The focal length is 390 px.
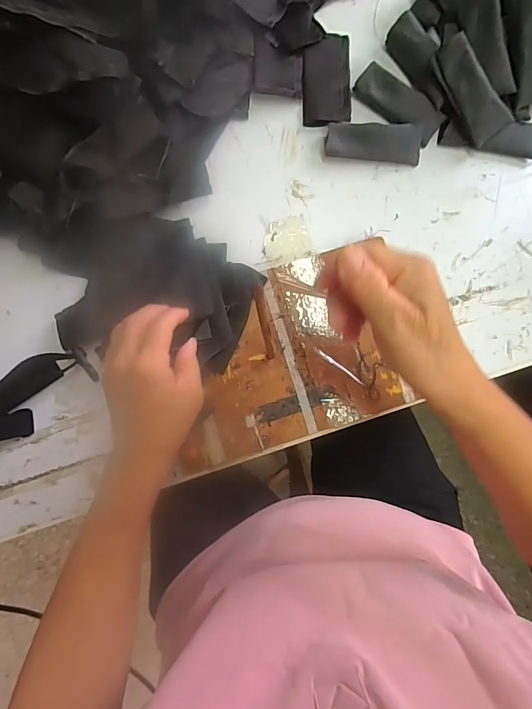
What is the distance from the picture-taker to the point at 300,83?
0.45 meters

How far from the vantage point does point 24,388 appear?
397mm

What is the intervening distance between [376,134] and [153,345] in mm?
338

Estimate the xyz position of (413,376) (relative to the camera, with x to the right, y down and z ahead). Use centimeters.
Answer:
(8.6, 1.3, 23.0)

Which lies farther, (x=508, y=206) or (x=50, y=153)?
(x=508, y=206)

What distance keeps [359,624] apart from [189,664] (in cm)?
10.6

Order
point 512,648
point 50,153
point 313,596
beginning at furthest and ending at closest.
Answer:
1. point 50,153
2. point 313,596
3. point 512,648

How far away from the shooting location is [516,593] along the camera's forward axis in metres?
0.43

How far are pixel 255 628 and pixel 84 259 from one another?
364 millimetres

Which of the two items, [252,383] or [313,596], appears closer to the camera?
[313,596]

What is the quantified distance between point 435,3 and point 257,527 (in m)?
0.60

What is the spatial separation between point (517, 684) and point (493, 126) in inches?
18.71

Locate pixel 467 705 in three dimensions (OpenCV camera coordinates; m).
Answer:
(0.099, 0.172, 0.193)

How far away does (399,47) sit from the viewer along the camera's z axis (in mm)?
442

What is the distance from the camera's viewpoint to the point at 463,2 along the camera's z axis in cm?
42.7

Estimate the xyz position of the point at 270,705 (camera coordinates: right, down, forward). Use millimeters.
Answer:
(3, 190, 213)

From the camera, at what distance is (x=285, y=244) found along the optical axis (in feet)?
1.42

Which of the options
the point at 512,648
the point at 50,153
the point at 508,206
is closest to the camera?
the point at 512,648

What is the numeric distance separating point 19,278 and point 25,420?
155 millimetres

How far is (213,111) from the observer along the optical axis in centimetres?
43.0

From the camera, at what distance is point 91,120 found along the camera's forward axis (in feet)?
1.12

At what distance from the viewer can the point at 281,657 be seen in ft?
0.77
